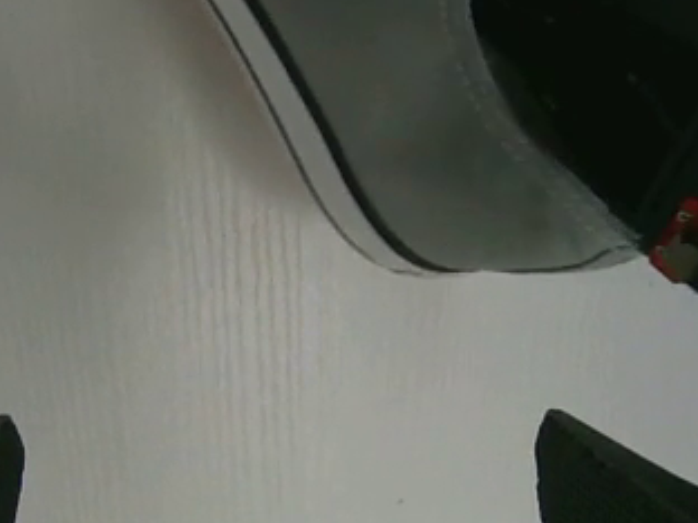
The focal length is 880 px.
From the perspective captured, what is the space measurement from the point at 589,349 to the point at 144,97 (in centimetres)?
18.3

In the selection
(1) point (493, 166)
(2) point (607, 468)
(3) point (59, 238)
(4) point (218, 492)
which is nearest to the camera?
(2) point (607, 468)

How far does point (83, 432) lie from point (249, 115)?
107mm

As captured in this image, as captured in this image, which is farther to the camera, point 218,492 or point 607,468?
point 218,492

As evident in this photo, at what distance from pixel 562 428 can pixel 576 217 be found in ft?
0.208

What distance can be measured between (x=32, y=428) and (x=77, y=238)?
0.193ft

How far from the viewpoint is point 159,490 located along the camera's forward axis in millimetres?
272

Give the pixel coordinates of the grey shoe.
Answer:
(370, 27)

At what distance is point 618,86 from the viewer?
0.600 ft

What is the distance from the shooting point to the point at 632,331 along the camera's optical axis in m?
0.330

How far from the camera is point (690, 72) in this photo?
0.168m

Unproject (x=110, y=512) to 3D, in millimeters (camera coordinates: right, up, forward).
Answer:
(-75, -79, 267)

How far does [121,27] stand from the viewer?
238mm

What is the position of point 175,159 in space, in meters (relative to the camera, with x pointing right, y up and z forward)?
(-0.050, 0.029, 0.251)

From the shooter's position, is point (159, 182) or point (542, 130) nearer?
point (542, 130)

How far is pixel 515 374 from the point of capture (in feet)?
1.033

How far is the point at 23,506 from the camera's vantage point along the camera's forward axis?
255 millimetres

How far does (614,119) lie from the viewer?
18.7cm
